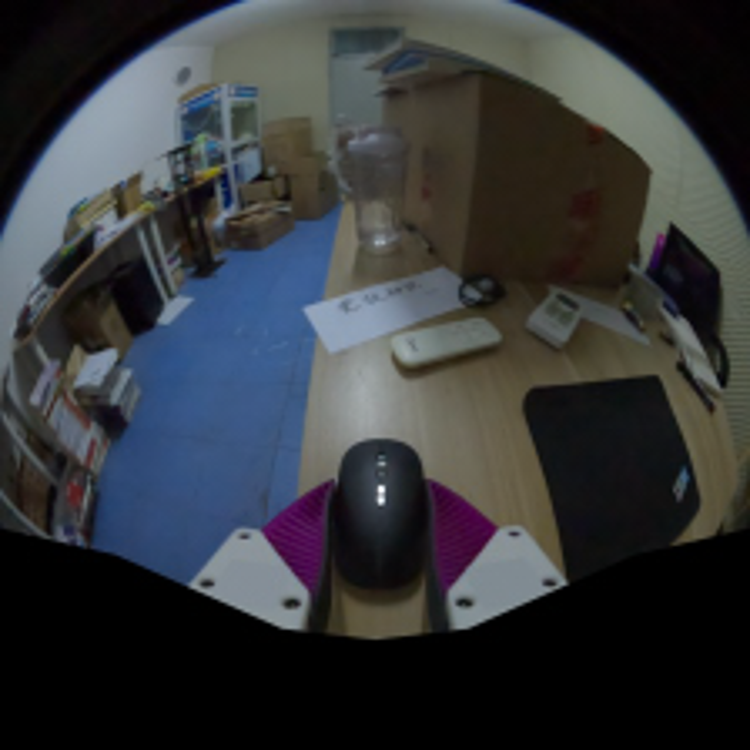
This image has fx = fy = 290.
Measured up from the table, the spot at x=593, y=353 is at 0 millimeters.
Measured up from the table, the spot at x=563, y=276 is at 16 millimeters.
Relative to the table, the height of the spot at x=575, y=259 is 55 millimeters.
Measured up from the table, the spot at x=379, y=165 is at 148 millimeters.
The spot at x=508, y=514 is 0 millimeters above the table.
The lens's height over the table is 202 millimeters.
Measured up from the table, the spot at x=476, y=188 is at 138 millimeters.
